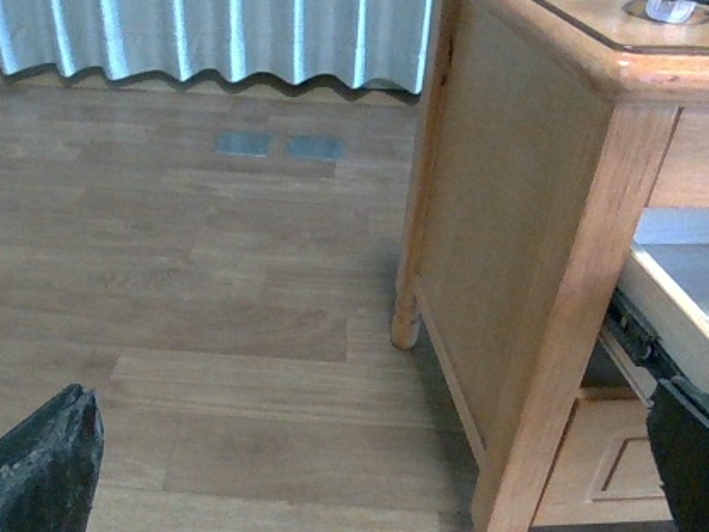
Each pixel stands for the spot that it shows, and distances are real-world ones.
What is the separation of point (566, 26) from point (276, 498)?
56.5cm

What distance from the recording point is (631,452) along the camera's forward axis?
559 mm

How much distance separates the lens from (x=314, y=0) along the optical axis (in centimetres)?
185.5

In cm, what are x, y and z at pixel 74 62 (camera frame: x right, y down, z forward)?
(-80.7, -58.7, 190.3)

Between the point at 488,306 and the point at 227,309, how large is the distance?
54.0cm

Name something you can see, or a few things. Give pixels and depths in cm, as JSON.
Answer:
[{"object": "brown wood-plank floor", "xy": [99, 282], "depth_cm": 108.7}]

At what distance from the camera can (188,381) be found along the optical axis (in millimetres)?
903

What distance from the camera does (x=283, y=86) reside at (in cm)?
202.1

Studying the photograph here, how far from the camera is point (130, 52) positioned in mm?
1900

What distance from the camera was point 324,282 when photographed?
113.3cm

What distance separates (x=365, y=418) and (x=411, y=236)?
24.0cm

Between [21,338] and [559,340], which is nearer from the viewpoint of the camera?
[559,340]

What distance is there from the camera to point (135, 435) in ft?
2.661

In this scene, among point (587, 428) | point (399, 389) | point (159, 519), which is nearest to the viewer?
point (587, 428)

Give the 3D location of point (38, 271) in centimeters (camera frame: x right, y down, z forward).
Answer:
(-53.1, 1.0, 110.4)

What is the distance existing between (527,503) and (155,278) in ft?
2.399

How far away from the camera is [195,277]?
112.1 cm

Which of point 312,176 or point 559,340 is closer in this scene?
point 559,340
